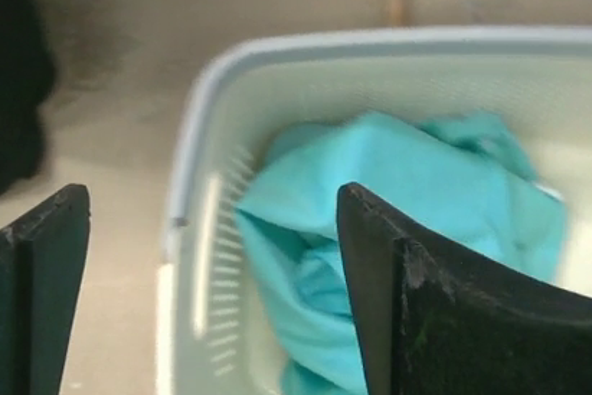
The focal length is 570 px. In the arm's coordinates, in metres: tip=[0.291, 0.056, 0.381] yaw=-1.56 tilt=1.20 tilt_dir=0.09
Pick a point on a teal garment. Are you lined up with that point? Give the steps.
Teal garment: pixel (458, 175)
Going straight down, the gripper lands at: (305, 266)
Error right in the picture ~ 0.116 m
Error up in the picture ~ 0.062 m
Picture right, in the arm's axes = (cos(yaw), sin(yaw)) = (cos(-1.56), sin(-1.56)) = (0.011, -1.000)
Picture up, in the arm's axes = (-sin(yaw), cos(yaw)) = (1.000, 0.011)
Move = error right * picture right + error up * picture up = 0.116 * (0.011, -1.000) + 0.062 * (1.000, 0.011) = (0.063, -0.115) m
New position = tip + move = (0.291, 0.056) + (0.063, -0.115) = (0.354, -0.059) m
Distance to move = sqrt(0.063**2 + (-0.115)**2) = 0.131 m
Lined up (within 0.02 m)? 0.131 >= 0.02, so no
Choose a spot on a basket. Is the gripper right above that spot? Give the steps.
Basket: pixel (579, 92)
Going straight down, the gripper lands at: (305, 266)
Error right in the picture ~ 0.188 m
Error up in the picture ~ 0.102 m
Picture right, in the arm's axes = (cos(yaw), sin(yaw)) = (cos(-1.56), sin(-1.56)) = (0.011, -1.000)
Picture up, in the arm's axes = (-sin(yaw), cos(yaw)) = (1.000, 0.011)
Move = error right * picture right + error up * picture up = 0.188 * (0.011, -1.000) + 0.102 * (1.000, 0.011) = (0.104, -0.187) m
New position = tip + move = (0.291, 0.056) + (0.104, -0.187) = (0.395, -0.131) m
Distance to move = sqrt(0.104**2 + (-0.187)**2) = 0.214 m
Lined up (within 0.02 m)? 0.214 >= 0.02, so no
